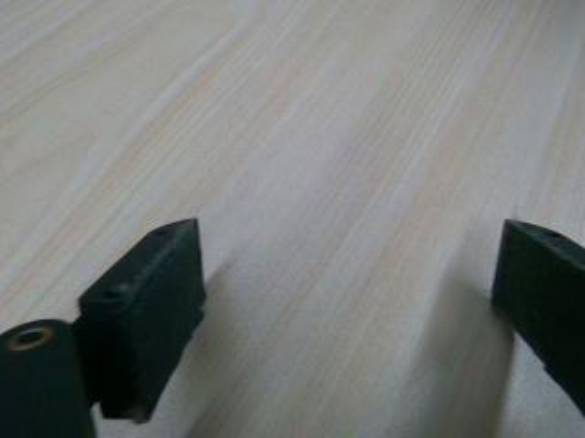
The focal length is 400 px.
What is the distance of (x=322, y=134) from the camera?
0.130m

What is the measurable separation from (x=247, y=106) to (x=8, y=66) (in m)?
0.093

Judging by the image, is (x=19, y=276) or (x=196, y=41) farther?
(x=196, y=41)

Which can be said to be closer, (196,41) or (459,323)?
(459,323)

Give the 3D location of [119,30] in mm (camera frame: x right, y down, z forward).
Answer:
(-68, -75, 160)

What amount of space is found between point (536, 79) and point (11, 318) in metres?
0.181

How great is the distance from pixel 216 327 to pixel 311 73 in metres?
0.094

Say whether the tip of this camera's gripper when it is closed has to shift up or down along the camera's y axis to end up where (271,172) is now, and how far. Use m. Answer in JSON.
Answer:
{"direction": "up", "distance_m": 0.022}

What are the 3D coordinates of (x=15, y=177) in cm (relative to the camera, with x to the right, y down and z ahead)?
(-8.6, -1.3, 12.7)

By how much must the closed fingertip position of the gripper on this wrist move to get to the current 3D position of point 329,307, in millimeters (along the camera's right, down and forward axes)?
(-6, 16, -10)

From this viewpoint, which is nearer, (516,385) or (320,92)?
(516,385)

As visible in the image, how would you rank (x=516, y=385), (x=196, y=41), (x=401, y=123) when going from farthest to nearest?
(x=196, y=41) → (x=401, y=123) → (x=516, y=385)

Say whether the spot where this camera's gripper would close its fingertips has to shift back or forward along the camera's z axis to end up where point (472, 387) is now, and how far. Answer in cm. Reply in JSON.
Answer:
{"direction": "back", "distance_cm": 2.1}

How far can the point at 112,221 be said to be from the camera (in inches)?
4.65

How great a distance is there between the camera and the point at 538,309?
2.94 inches

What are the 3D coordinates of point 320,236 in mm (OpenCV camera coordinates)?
(8, 5, 113)

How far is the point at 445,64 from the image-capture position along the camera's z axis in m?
0.144

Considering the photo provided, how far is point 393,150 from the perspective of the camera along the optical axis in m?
0.126

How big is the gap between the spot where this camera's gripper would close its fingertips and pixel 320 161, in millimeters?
29

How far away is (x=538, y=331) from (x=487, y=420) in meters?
0.028

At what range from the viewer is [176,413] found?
3.66 inches

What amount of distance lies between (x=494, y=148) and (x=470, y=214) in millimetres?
27

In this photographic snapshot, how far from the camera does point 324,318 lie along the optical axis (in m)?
0.102

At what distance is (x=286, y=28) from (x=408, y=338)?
0.125 meters

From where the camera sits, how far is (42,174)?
12.7cm

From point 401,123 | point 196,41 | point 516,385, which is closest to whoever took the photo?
point 516,385

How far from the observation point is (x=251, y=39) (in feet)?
0.507
